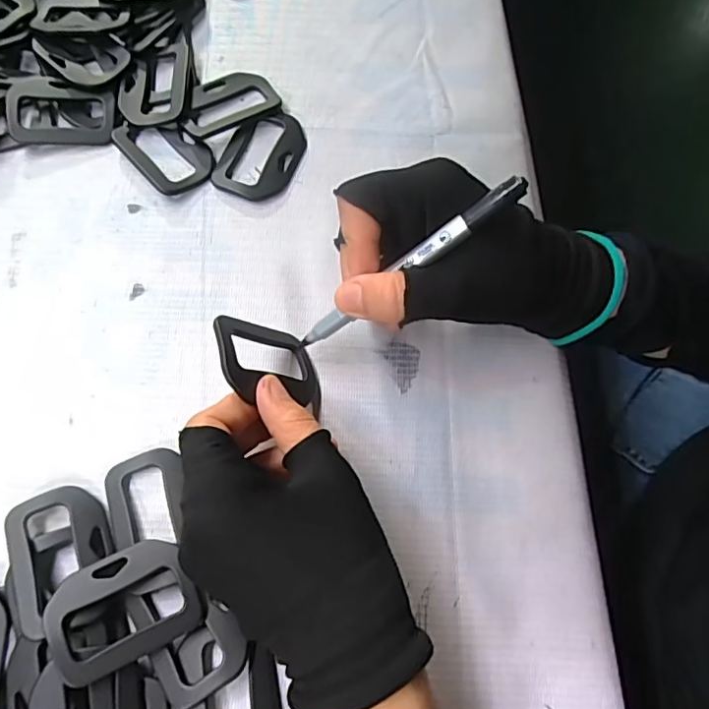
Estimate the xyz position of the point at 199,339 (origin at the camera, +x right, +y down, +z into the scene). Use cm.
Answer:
(-8.2, -0.8, 28.7)

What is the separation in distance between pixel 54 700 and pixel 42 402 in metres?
0.130

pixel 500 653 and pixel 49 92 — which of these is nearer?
pixel 500 653

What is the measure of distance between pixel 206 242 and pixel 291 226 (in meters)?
0.048

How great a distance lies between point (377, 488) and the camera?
0.269m

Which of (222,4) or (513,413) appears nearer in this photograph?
(513,413)

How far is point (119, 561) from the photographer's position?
236 millimetres

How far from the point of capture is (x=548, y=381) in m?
0.296

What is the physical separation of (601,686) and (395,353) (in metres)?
0.167

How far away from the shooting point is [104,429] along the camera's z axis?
26.8cm

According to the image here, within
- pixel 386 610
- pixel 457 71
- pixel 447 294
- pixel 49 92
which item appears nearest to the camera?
pixel 386 610

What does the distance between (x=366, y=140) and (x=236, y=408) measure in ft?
0.619

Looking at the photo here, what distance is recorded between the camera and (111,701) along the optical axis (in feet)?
0.723

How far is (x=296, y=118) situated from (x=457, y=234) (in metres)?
0.152

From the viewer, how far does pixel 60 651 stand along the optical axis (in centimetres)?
21.7

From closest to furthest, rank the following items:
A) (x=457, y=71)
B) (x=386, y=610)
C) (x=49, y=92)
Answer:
(x=386, y=610), (x=49, y=92), (x=457, y=71)

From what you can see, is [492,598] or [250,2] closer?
[492,598]

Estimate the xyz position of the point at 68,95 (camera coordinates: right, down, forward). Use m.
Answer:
(-0.170, -0.153, 0.315)

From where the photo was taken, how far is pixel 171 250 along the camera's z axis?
302 millimetres

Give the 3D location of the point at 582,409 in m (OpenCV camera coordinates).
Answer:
(0.172, 0.042, 0.454)

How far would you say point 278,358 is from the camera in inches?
11.26

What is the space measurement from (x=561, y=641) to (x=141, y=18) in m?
0.408

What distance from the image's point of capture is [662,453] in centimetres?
43.6
